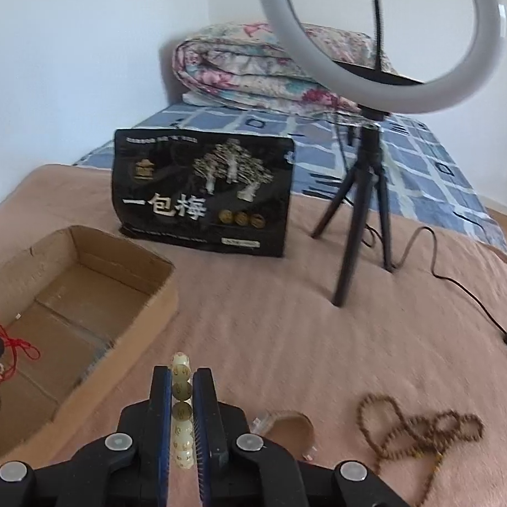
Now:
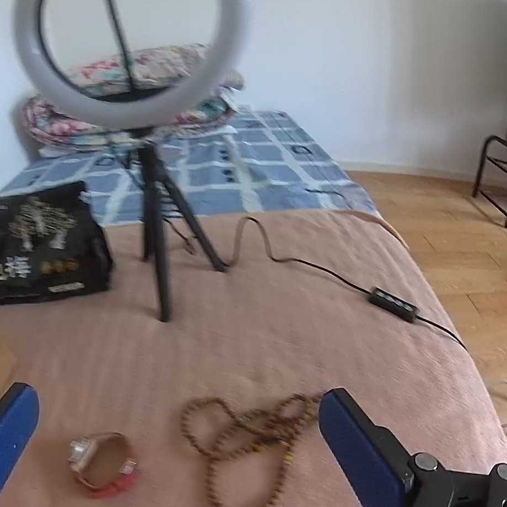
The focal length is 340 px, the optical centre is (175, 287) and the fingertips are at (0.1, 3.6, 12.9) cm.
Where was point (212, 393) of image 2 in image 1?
[384, 391]
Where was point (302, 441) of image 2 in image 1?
[448, 455]
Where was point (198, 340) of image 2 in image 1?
[371, 334]
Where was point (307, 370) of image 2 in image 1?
[457, 389]
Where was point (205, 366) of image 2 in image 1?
[377, 363]
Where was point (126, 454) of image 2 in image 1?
[309, 438]
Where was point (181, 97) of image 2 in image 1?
[428, 96]
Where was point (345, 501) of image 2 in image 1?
out of view
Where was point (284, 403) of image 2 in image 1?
[440, 416]
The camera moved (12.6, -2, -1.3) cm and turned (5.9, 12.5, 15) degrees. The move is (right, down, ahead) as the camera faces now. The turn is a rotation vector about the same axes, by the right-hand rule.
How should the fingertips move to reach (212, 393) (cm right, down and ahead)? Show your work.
In image 1: (384, 391)
Lens distortion: too large to triangulate
Depth by eye ≈ 31.5 cm
Right of the camera ≈ 3.6 cm
Down from the camera ≈ 10.3 cm
From the fingertips = (right, down, depth) - fingertips = (3.6, 10.3, 31.5) - (0.1, 3.6, 12.9) = (3.5, 6.7, 18.6) cm
Between the fingers? no
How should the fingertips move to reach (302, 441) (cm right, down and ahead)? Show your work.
In image 1: (448, 455)
Lens distortion: too large to triangulate
Depth by eye ≈ 26.0 cm
Right of the camera ≈ 11.1 cm
Down from the camera ≈ 13.5 cm
From the fingertips = (right, down, depth) - fingertips = (11.1, 13.5, 26.0) - (0.1, 3.6, 12.9) = (11.0, 9.9, 13.1) cm
Between the fingers? no
